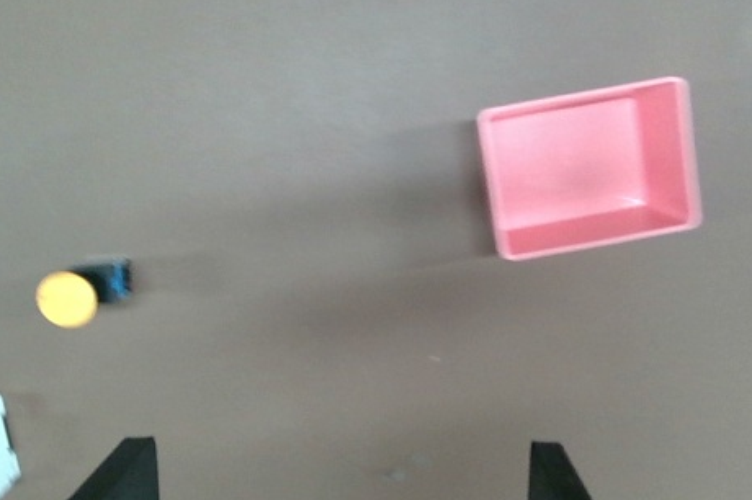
What is the distance that the fingertips are from the yellow button in centimetres? roughly 35.1 cm
